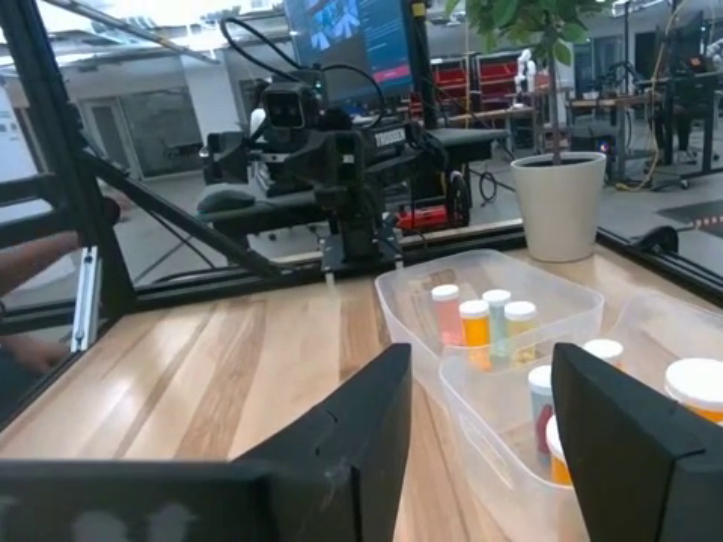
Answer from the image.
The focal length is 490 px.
Operator: Which way is the round white cap located at [707, 383], left or right of the gripper jaws? Format: JSON
Robot: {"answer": "right"}
Operator: The bottle located at [475, 309]: nearer than 0.47 m to the end effector's fingertips? Format: JSON
Robot: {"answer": true}
Operator: how far up or down should you move the gripper, in its own frame, to line up on the round white cap located at [707, 383]? Measure in m. Format: JSON Positive means up.
Robot: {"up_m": -0.106}
Operator: Along the approach axis only, how far from the fingertips to the round white cap located at [707, 383]? Measure in m. Format: JSON
Robot: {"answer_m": 0.150}
